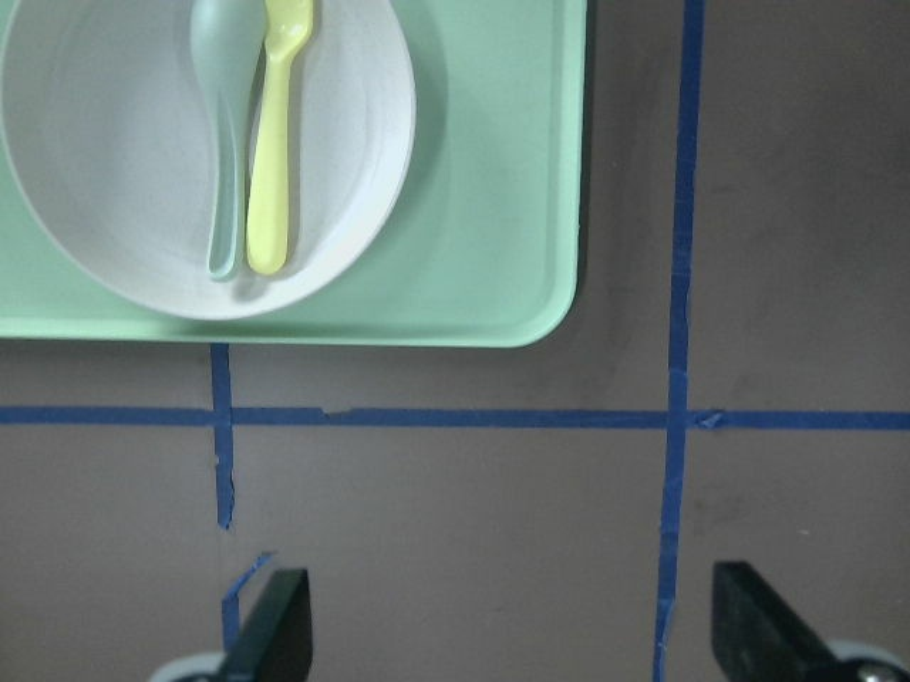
[request] If someone crossed the spoon at (225,27) over to the gripper's opposite side, would it move right or left as seen by the camera?
[reply] right
[request] If someone said the camera shows the spoon at (225,27) on the gripper's left, would you agree or disagree?
[reply] agree
